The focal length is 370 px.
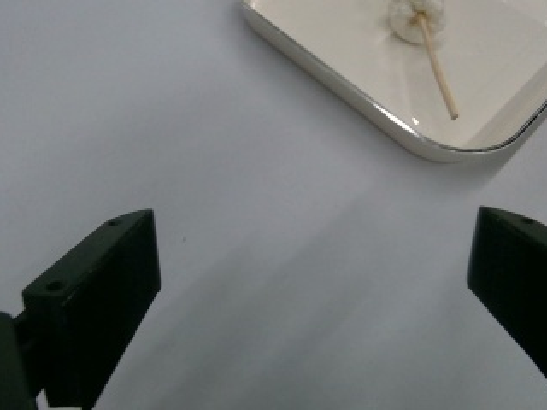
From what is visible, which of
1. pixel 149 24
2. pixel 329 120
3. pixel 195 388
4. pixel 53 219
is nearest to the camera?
pixel 195 388

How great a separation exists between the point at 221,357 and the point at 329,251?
0.052 metres

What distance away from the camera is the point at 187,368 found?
0.388 feet

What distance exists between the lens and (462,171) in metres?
0.153

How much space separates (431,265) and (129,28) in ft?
0.575

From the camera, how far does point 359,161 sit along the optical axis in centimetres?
15.3

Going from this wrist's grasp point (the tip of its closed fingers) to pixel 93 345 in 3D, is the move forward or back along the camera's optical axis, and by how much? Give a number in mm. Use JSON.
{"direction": "back", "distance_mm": 47}

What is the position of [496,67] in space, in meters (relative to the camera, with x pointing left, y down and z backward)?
(-0.107, -0.066, -0.176)

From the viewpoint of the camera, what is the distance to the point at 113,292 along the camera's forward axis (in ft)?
0.241

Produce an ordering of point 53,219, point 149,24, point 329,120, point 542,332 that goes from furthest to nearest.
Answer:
point 149,24
point 329,120
point 53,219
point 542,332

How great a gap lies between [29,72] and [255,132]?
10.8 centimetres

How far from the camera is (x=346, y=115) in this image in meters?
0.163

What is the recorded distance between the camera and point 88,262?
0.068 meters

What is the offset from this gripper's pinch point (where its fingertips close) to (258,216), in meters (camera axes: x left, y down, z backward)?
(0.016, -0.003, -0.028)

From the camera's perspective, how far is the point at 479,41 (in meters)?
0.182

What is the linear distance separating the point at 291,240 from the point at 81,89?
11.6 cm

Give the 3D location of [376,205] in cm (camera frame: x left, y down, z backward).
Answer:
(-4.0, 0.0, -14.5)

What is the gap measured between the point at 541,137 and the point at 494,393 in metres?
0.111

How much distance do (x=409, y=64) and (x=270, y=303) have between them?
129 mm

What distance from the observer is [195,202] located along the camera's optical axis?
0.143 meters

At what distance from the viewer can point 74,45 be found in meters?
0.176

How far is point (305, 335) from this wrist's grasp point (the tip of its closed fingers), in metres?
0.037

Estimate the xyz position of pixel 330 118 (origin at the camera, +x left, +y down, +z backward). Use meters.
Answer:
(-0.025, -0.038, -0.162)

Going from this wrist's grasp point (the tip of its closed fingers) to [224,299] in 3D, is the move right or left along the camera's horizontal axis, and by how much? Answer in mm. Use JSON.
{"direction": "left", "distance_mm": 27}

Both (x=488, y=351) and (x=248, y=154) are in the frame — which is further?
(x=248, y=154)

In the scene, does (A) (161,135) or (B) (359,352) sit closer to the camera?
(B) (359,352)
